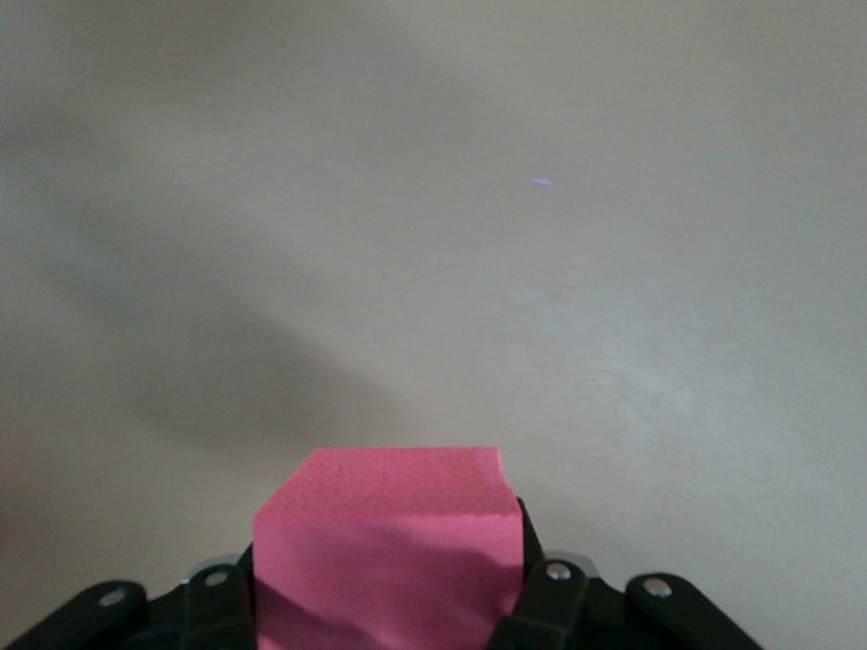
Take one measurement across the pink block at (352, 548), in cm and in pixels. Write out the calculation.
Physical span ≈ 6.1 cm
Edge pixels: (254, 548), (522, 548)
Span in pixels = 522 − 254 = 268 px
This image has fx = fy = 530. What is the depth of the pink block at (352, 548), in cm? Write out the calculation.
Distance from the camera = focal length × physical span / span in pixels = 530 × 6.1 / 268 = 12.1 cm
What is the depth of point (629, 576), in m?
0.315
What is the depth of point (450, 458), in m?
0.158
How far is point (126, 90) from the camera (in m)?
0.292
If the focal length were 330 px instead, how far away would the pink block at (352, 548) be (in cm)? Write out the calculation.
Distance from the camera = focal length × physical span / span in pixels = 330 × 6.1 / 268 = 7.5 cm
